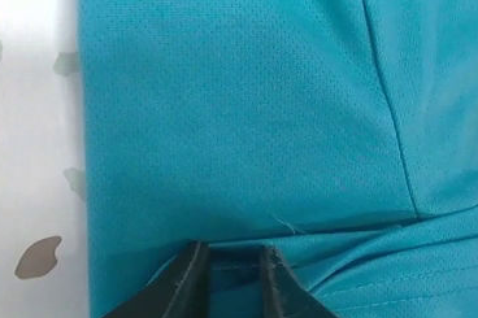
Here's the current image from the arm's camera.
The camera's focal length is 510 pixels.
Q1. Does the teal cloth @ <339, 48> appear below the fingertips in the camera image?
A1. No.

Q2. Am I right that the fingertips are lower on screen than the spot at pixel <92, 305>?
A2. No.

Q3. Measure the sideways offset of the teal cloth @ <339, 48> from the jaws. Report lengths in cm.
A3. Right 3.2 cm.

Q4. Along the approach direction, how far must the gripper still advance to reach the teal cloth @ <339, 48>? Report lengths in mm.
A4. 46 mm.

